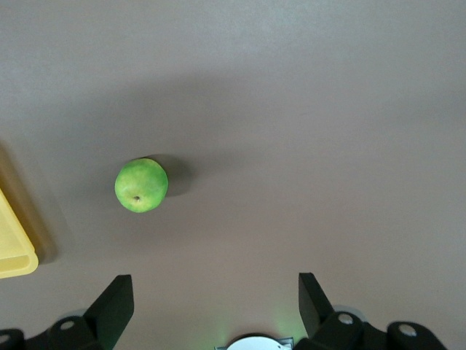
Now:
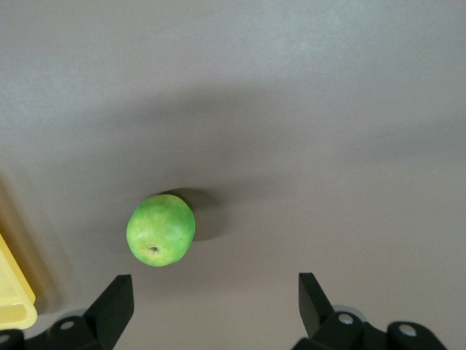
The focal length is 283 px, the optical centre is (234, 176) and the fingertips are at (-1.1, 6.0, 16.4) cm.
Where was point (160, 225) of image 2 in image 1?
[141, 179]
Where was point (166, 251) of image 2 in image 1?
[146, 198]
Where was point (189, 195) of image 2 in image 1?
[164, 159]
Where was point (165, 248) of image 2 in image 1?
[145, 196]
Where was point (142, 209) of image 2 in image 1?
[126, 168]
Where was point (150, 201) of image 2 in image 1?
[132, 163]
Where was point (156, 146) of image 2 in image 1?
[137, 121]
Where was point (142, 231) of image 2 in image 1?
[127, 184]
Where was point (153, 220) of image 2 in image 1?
[136, 176]
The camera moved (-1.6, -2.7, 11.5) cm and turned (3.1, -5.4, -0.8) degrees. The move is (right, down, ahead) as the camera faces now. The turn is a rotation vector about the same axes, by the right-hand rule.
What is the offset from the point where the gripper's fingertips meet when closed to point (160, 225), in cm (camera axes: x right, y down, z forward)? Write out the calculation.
Same point in image 1: (141, 179)
Lens distortion: small
Without the rotation = (141, 179) rotated by (-3.1, 5.4, 0.8) degrees = (169, 193)
Disparity in y = 193 - 225 = -32 px
Pixels from centre = 193 - 176 = 17 px
Depth = (focal length * move down - pixels from centre * move ahead) / disparity = (283 * (-2.7) - 17 * 11.5) / (-32) = (-764.1 - 195.5) / (-32) = -959.6 / (-32) = 30.0 cm
Right of the camera = (x - centre x) * depth / focal length = (160 - 234) * 30.0 / 283 = -7.8 cm
Down from the camera = (y - centre y) * depth / focal length = (225 - 176) * 30.0 / 283 = 5.2 cm
Offset = (right, down, depth) - fingertips = (-7.8, 5.2, 30.0) - (-1.1, 6.0, 16.4) = (-6.7, -0.8, 13.6) cm
Between the fingers? no
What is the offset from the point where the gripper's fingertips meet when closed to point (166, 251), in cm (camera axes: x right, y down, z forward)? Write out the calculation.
Same point in image 1: (146, 198)
Lens distortion: small
Without the rotation = (146, 198) rotated by (-3.1, 5.4, 0.8) degrees = (174, 212)
Disparity in y = 212 - 251 = -39 px
Pixels from centre = 212 - 176 = 36 px
Depth = (focal length * move down - pixels from centre * move ahead) / disparity = (283 * (-2.7) - 36 * 11.5) / (-39) = (-764.1 - 414) / (-39) = -1178.1 / (-39) = 30.2 cm
Right of the camera = (x - centre x) * depth / focal length = (166 - 234) * 30.2 / 283 = -7.3 cm
Down from the camera = (y - centre y) * depth / focal length = (251 - 176) * 30.2 / 283 = 8.0 cm
Offset = (right, down, depth) - fingertips = (-7.3, 8.0, 30.2) - (-1.1, 6.0, 16.4) = (-6.2, 2.0, 13.8) cm
Between the fingers? no
